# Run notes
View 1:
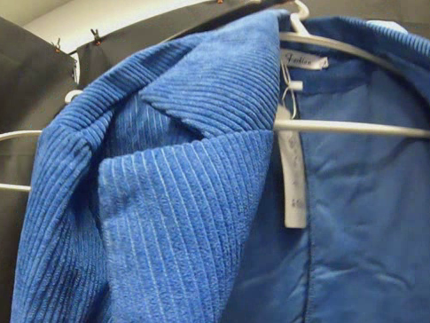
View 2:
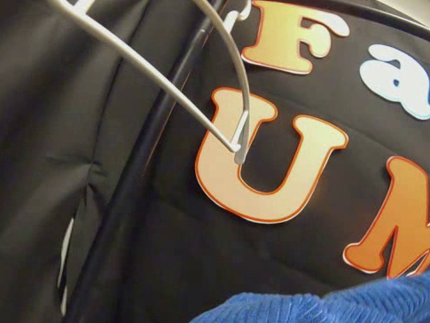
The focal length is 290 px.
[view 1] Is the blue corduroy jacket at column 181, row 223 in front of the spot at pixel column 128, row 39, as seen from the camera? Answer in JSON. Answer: {"answer": true}
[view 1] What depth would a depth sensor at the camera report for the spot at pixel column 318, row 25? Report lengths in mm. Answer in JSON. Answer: {"answer_mm": 228}
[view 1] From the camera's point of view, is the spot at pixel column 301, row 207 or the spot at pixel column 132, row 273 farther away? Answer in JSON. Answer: {"answer": "spot at pixel column 301, row 207"}
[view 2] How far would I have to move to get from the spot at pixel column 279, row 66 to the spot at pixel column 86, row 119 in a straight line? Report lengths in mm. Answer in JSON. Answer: {"answer_mm": 498}
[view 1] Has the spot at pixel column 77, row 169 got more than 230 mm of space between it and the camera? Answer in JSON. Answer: {"answer": false}
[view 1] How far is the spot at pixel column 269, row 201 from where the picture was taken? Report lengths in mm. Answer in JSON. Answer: {"answer_mm": 204}
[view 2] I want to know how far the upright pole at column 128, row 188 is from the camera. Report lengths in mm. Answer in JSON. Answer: {"answer_mm": 245}
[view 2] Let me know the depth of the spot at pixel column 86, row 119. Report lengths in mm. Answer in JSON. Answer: {"answer_mm": 628}
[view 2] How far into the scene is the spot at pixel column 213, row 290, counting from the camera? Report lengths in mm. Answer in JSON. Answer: {"answer_mm": 629}
